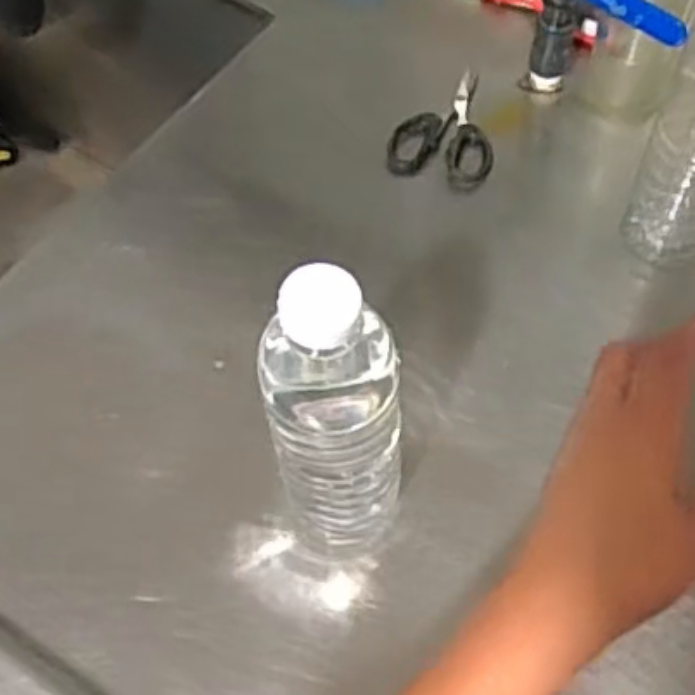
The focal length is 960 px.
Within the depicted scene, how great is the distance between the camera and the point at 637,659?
48.2 cm

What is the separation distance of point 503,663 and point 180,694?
213 mm

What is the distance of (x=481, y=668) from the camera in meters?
0.340

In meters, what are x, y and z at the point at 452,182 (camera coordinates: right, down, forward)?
(0.072, -0.113, 0.656)

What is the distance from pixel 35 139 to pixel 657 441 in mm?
953

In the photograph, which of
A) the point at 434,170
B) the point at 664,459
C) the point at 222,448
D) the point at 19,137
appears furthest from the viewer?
the point at 19,137

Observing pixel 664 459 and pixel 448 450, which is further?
pixel 448 450

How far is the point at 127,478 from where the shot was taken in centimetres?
56.3

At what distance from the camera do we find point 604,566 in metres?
0.347

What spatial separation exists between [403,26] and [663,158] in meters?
0.281

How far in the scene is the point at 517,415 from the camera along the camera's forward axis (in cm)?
55.4

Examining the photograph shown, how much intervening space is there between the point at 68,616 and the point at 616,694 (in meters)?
0.283

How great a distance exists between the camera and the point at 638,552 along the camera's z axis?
1.153 ft

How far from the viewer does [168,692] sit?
0.488 meters

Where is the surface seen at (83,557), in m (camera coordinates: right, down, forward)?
(-0.142, 0.113, 0.527)

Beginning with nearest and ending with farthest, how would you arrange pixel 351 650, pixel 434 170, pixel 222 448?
pixel 351 650 < pixel 222 448 < pixel 434 170

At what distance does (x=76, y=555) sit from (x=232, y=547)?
83 mm

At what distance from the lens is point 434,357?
574mm

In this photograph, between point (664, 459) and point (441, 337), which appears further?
point (441, 337)

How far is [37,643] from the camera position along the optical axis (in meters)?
0.497

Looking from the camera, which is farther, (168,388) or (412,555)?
(168,388)

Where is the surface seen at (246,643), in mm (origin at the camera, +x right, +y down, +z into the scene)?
(-52, 154, 505)

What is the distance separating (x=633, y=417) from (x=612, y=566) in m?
0.061
